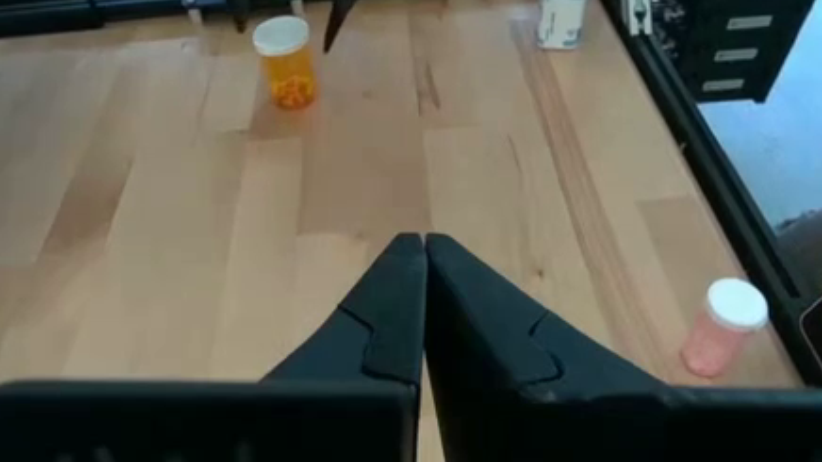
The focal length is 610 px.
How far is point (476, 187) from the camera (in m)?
0.444
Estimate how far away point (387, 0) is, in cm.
63.1
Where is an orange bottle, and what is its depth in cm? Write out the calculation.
Location: (279, 34)
Edges: (278, 18), (290, 108)
Size in pixels = sqrt((290 - 278)^2 + (108 - 18)^2) = 91 px
Actual size ≈ 7.5 cm
Depth = focal length * actual size / size in pixels = 610 * 7.5 / 91 = 50.3 cm
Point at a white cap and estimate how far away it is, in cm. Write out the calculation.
Location: (736, 306)
Edges: (707, 304), (766, 304)
Size in pixels = 766 - 707 = 59 px
Actual size ≈ 2.7 cm
Depth = focal length * actual size / size in pixels = 610 * 2.7 / 59 = 27.9 cm
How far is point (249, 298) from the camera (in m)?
0.396
